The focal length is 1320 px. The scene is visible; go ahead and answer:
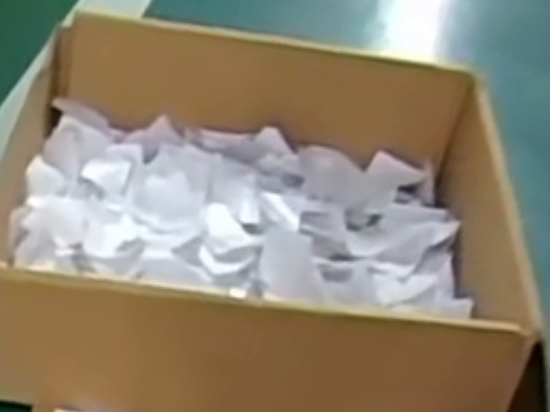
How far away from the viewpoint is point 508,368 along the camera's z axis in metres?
0.488

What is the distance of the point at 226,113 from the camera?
2.125ft

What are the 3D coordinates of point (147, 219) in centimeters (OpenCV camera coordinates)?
(-5.5, 0.6, 57.1)

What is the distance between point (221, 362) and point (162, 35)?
8.02 inches

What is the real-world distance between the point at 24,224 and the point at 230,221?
0.090m

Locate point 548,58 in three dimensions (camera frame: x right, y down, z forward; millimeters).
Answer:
(177, -96, 879)

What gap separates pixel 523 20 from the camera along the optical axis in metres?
0.911

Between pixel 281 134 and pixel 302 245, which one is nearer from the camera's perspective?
pixel 302 245

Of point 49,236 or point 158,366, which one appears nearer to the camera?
point 158,366

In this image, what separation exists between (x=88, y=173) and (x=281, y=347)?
0.531 feet

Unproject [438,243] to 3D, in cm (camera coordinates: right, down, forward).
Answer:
(7.4, 1.7, 61.2)

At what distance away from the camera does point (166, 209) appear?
22.76 inches

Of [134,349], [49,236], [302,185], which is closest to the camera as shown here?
[134,349]

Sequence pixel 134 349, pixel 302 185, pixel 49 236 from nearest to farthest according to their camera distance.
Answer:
pixel 134 349
pixel 49 236
pixel 302 185

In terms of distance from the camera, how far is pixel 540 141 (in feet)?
2.466

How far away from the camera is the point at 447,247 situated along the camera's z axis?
61.1 cm

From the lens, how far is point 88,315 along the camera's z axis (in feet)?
1.561

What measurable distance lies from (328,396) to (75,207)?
144 mm

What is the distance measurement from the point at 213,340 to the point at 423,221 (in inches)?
6.90

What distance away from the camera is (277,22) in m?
1.112

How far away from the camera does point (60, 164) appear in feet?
1.986

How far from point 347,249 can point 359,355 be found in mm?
126
